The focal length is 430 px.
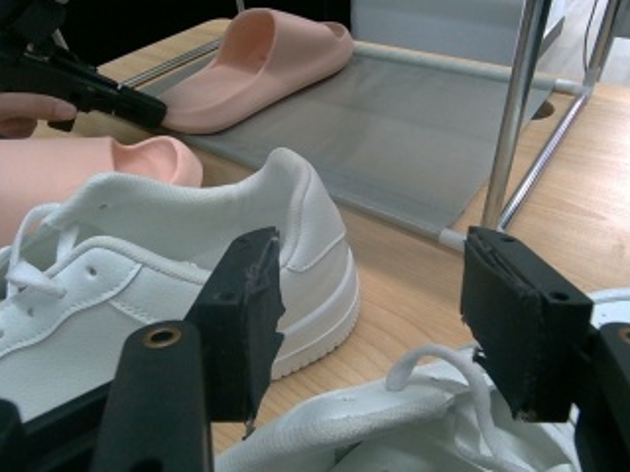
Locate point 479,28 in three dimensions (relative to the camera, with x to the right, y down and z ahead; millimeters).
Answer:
(621, -784, 1576)

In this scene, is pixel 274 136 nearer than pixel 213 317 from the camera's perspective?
No

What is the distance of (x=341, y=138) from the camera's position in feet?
1.289

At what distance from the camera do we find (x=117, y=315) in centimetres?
17.3

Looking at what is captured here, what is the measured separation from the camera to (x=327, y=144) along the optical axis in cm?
38.8

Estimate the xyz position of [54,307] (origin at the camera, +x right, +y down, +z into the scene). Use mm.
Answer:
(-102, 28, 172)

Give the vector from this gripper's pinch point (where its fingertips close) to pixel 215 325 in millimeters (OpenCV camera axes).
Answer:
(-31, 7, -38)

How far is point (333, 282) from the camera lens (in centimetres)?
21.4

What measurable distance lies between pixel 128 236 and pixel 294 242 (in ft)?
0.299

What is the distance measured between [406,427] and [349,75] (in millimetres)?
444

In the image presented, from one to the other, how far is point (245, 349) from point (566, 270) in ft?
0.816

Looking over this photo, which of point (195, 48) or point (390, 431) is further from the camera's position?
point (195, 48)

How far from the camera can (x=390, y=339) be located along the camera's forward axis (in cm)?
23.8

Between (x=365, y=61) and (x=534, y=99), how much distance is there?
20.0 centimetres

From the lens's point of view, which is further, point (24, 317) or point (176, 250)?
point (176, 250)

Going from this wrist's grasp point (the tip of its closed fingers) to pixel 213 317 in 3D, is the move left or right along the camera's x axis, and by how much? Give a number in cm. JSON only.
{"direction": "left", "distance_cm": 3.1}

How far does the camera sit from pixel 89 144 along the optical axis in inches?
12.42

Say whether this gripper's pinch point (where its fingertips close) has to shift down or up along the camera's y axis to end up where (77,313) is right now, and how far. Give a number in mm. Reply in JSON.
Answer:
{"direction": "down", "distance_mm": 22}

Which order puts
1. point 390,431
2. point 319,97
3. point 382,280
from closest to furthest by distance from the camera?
point 390,431 < point 382,280 < point 319,97

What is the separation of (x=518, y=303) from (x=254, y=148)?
34.8 cm

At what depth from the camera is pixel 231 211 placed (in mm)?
234

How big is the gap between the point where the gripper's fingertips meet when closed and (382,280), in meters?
0.162

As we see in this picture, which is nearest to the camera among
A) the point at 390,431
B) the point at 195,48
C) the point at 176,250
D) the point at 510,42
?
the point at 390,431

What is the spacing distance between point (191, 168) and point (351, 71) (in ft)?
0.846

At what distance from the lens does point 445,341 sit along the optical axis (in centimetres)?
23.3

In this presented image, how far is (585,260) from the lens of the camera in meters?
0.262

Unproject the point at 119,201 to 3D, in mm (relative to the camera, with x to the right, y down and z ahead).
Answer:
(-93, -16, 207)
